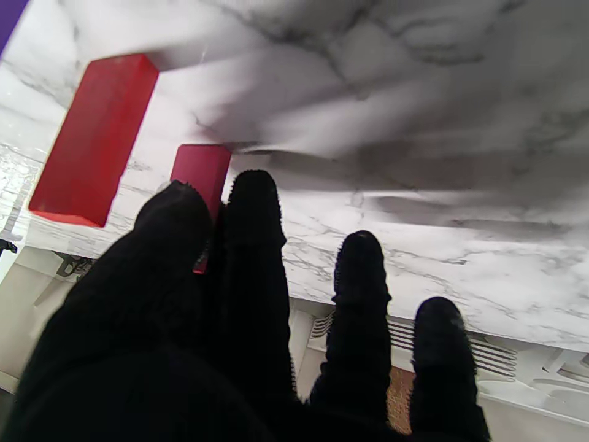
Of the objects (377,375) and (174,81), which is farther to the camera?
(377,375)

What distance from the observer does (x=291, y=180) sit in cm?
13.0

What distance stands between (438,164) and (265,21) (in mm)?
62

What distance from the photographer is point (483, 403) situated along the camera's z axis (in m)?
0.42

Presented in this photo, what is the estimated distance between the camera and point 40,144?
145 millimetres

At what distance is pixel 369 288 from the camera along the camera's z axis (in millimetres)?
134

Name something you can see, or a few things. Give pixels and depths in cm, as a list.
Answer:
- red domino (95, 138): 7.1 cm
- crimson domino (202, 168): 11.2 cm

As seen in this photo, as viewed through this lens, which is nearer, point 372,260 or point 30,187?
point 372,260

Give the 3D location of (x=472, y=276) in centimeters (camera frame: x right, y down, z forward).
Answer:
(10.1, 3.2, 20.2)

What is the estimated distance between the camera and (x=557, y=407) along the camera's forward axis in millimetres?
393

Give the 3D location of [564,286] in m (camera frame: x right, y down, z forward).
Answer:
(0.135, 0.033, 0.182)

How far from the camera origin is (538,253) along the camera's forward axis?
14.8 cm

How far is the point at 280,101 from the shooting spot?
0.283 feet

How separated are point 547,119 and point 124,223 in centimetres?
28.3

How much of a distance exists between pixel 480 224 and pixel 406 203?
3.0 centimetres

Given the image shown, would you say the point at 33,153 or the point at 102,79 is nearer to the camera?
the point at 102,79

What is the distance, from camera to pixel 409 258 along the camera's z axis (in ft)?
0.63

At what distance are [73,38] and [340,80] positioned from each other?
0.07 m
